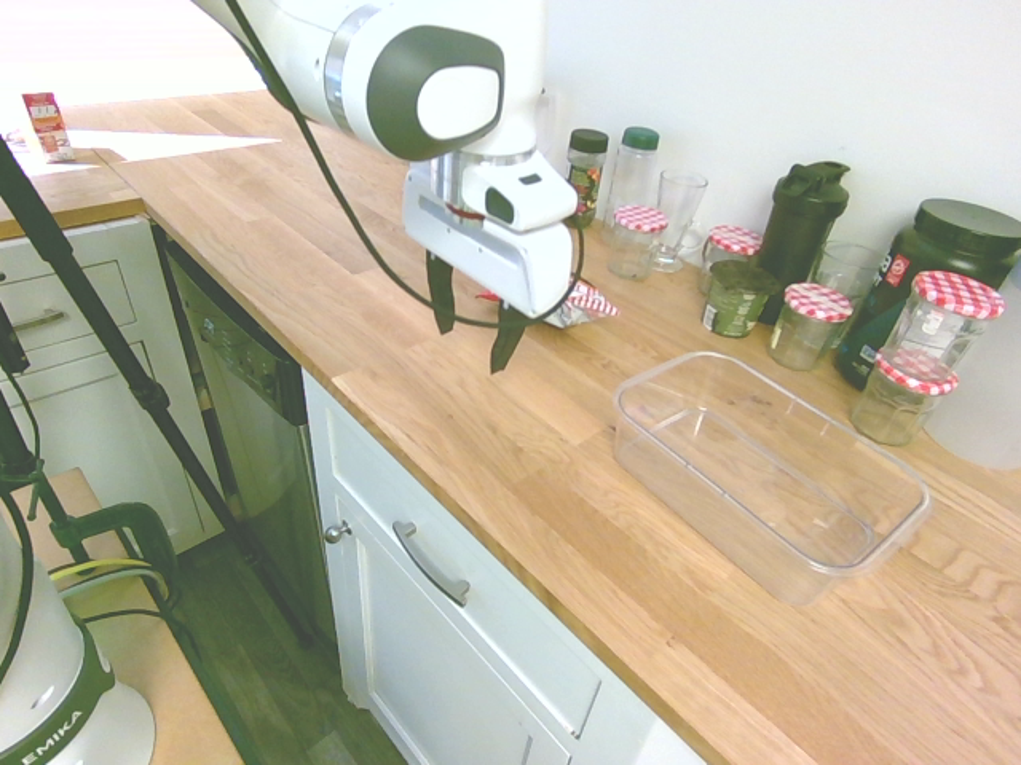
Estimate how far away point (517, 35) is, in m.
0.439
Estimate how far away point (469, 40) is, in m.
0.401
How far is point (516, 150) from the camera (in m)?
0.493
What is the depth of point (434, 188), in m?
0.529
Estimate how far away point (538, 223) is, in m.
0.489
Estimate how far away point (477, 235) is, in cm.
55.1
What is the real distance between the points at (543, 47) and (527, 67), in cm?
2.4
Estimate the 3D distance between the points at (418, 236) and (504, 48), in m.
0.224
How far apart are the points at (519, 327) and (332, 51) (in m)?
0.279
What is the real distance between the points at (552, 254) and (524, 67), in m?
0.139
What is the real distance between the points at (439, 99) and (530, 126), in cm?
11.8
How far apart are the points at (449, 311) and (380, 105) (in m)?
0.287
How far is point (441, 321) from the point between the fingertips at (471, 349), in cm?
4.5
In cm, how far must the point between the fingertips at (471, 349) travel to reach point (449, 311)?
4.8
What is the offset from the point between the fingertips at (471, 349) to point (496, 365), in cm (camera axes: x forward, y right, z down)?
-4.1, 2.8, 1.8
